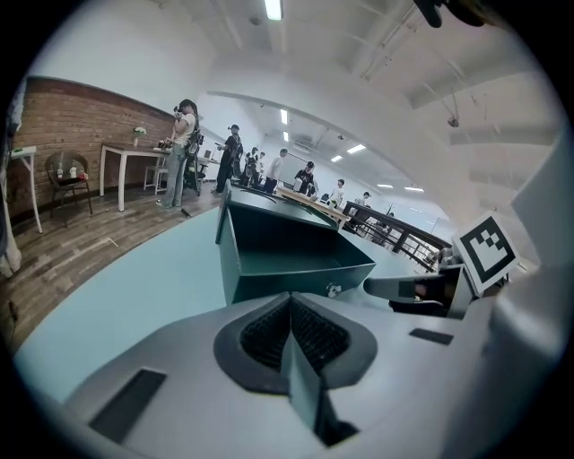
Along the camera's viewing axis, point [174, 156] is 1.35 m out.
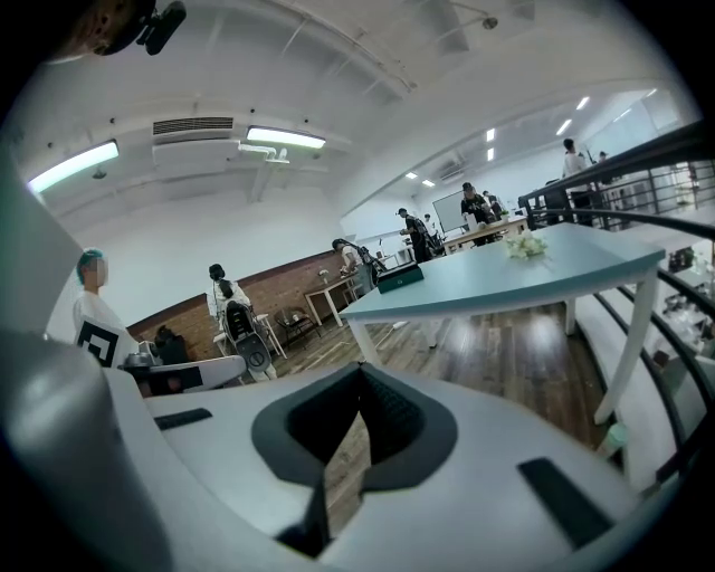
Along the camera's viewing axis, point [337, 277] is 3.76 m out.
